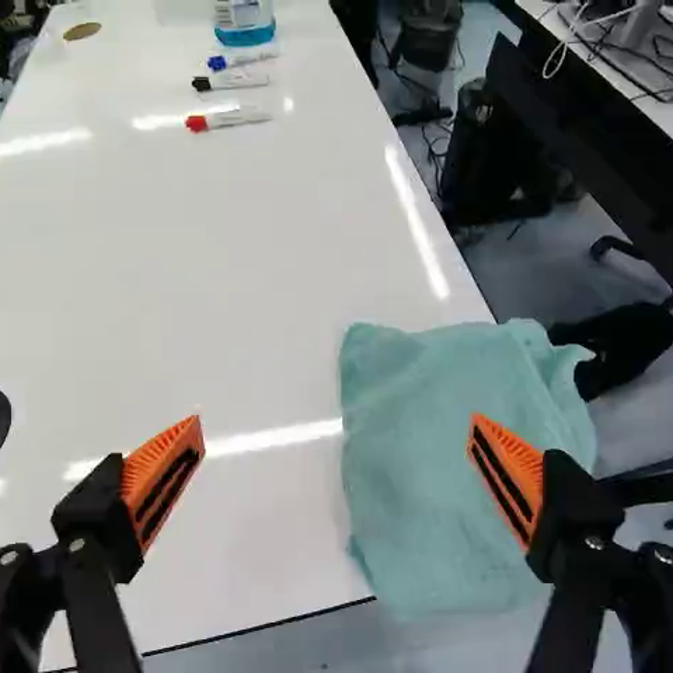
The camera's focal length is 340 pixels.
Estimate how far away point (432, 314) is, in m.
0.33
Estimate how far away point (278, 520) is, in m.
0.25
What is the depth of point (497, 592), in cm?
19.8
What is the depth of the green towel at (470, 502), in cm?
21.6
